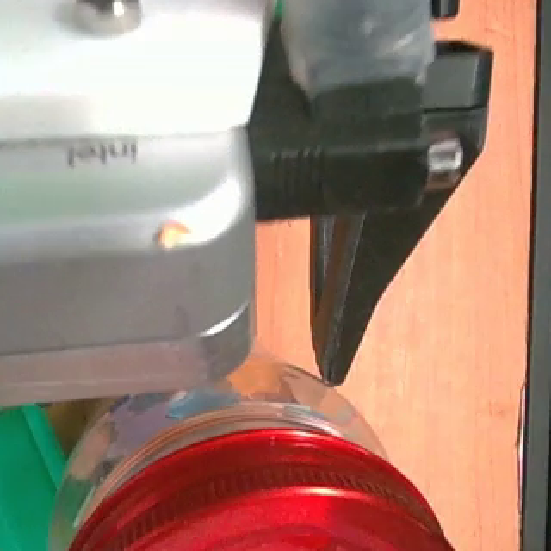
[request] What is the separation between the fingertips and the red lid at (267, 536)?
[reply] 11 mm.
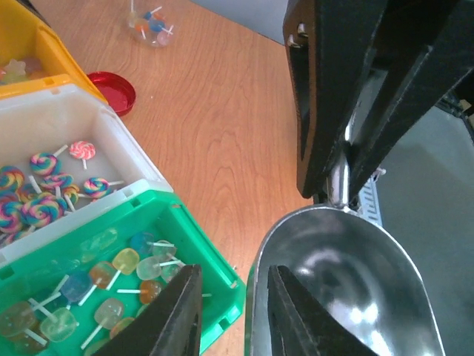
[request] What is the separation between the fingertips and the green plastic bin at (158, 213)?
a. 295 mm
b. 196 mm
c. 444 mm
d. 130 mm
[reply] b
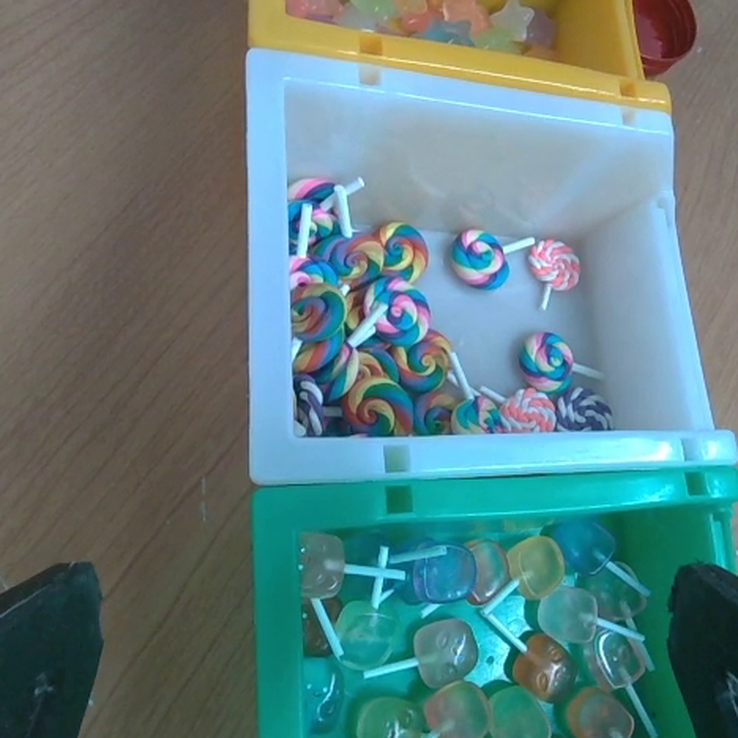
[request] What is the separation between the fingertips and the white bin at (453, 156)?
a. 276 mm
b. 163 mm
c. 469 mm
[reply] b
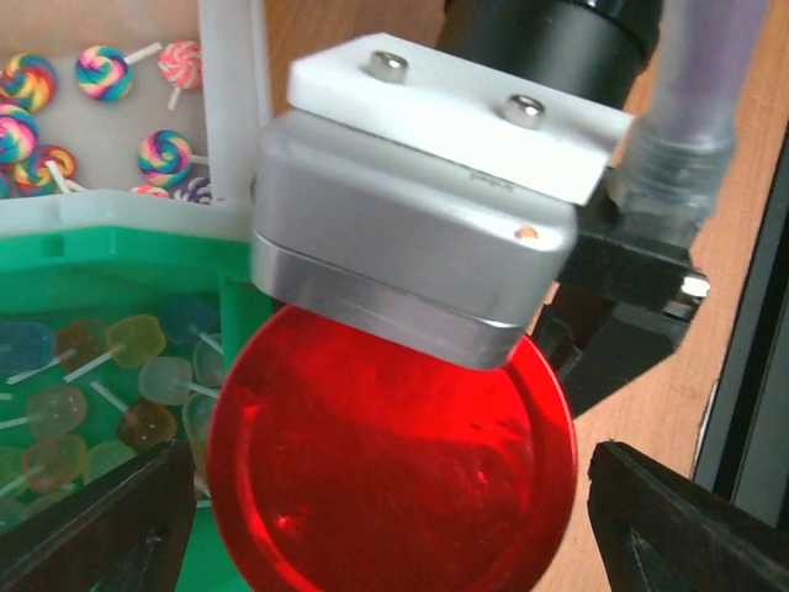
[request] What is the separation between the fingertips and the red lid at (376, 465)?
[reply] 12 mm.
